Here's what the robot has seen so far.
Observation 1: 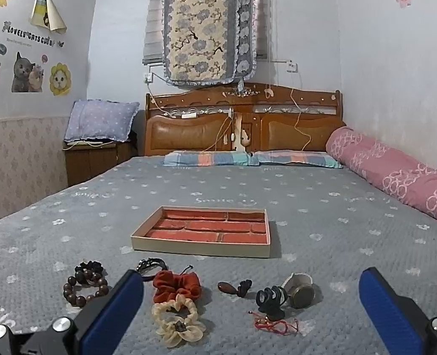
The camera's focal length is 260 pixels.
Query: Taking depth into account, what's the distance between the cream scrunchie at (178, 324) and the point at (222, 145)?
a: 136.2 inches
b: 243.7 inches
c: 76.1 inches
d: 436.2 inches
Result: c
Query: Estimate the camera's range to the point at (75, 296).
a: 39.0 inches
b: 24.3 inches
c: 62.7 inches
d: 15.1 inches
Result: d
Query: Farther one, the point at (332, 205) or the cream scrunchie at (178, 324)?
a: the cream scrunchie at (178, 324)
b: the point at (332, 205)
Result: b
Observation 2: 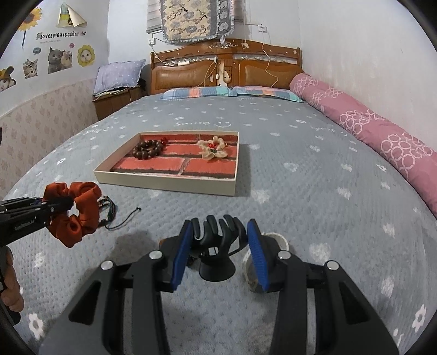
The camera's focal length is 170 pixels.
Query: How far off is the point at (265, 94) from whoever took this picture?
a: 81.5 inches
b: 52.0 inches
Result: b
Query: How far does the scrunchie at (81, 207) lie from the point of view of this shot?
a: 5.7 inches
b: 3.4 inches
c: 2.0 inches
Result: a
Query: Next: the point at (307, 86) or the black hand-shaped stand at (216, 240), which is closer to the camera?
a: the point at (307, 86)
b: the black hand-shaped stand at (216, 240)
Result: b
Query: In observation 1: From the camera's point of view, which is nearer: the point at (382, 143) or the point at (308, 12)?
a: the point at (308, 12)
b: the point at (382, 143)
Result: b
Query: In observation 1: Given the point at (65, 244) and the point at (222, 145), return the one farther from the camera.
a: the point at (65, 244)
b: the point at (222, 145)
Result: b
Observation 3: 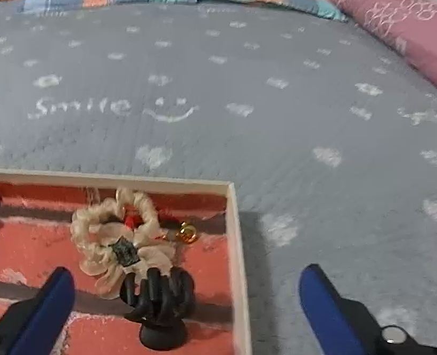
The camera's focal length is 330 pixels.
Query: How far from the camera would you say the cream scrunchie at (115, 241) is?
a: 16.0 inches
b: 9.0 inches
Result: b
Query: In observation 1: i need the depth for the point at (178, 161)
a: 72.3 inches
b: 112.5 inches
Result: a
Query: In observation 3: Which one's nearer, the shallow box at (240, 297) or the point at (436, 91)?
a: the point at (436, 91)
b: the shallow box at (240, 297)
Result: b
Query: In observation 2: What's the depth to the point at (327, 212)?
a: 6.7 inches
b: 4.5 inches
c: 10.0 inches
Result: c
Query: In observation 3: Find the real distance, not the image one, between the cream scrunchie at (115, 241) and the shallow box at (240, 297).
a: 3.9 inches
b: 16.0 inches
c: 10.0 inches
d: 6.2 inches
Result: a
